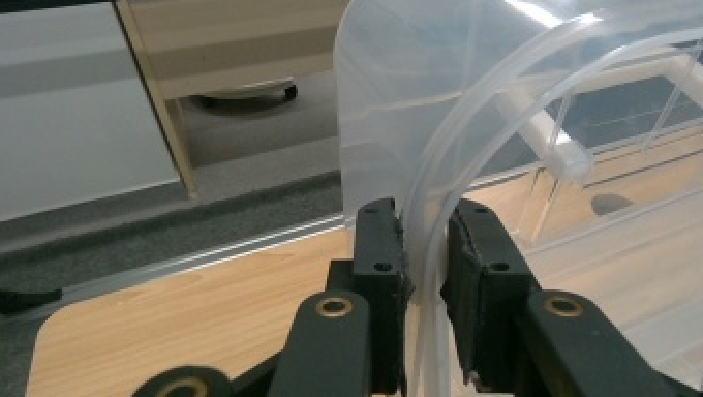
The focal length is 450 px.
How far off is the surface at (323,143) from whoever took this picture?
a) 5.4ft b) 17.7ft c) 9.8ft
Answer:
a) 5.4ft
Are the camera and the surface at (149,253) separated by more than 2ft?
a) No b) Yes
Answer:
b) Yes
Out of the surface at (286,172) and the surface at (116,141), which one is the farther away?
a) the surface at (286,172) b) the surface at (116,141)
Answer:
a) the surface at (286,172)
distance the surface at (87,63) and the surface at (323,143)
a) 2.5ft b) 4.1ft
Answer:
a) 2.5ft
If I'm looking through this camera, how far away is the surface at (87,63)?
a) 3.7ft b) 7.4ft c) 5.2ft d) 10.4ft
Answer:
a) 3.7ft
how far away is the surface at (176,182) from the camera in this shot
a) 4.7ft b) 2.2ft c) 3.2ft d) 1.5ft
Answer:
a) 4.7ft
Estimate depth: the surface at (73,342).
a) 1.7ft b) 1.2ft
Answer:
b) 1.2ft
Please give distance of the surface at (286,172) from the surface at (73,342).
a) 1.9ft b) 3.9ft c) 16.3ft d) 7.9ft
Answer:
b) 3.9ft
